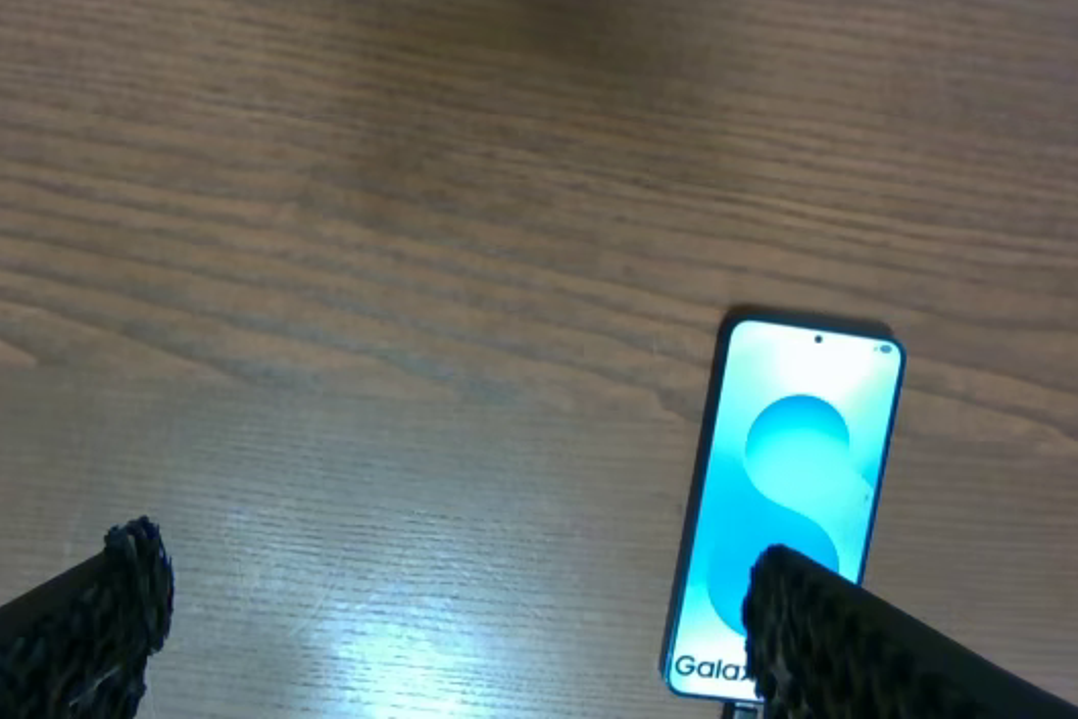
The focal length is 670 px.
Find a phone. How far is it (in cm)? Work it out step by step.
Position in the image: (805, 389)
Edge pixels: (692, 493), (872, 525)
Span in pixels = √((872 − 692)² + (525 − 493)²) = 183 px
Actual span ≈ 7.6 cm
Depth = focal length × actual span ÷ span in pixels = 670 × 7.6 ÷ 183 = 27.8 cm
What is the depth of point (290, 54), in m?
0.244
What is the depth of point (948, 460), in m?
0.277
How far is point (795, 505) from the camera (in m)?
0.265
